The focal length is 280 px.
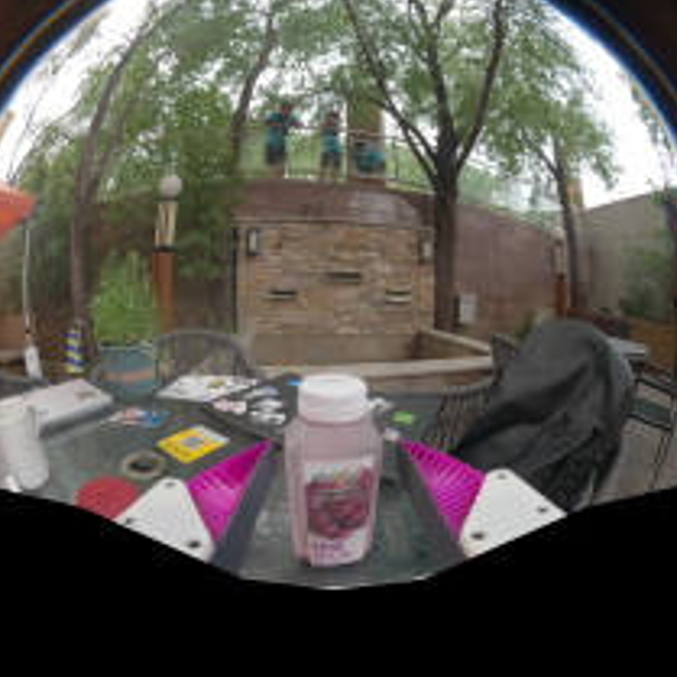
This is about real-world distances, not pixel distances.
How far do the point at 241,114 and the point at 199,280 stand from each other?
82.36 inches

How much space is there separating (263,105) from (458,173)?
2.733 meters

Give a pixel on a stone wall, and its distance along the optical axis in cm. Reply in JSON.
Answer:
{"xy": [328, 280], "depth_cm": 322.5}

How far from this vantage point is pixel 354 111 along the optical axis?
9.662 feet

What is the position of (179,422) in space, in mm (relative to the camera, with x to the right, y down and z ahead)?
(-270, 145, 413)

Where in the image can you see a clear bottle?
(335, 474)

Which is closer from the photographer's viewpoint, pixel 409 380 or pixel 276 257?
pixel 409 380

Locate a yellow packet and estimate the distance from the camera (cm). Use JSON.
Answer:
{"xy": [192, 445], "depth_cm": 35.0}

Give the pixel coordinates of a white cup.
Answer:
(21, 445)

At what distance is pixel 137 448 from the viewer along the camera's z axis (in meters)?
0.310

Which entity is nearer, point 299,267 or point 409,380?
point 409,380

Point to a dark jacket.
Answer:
[562, 409]

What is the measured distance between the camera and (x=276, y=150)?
110.07 inches

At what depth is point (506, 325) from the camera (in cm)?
416.2

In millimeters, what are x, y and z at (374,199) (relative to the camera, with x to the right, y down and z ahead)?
(457, -1766, 3274)

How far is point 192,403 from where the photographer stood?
50.3cm

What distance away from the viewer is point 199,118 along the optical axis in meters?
2.058

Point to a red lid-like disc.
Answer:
(108, 493)

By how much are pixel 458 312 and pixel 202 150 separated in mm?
3920

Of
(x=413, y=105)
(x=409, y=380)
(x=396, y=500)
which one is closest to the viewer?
(x=396, y=500)

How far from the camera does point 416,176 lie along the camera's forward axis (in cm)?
339.5

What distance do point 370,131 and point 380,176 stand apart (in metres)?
0.733

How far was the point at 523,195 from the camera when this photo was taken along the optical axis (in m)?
3.684
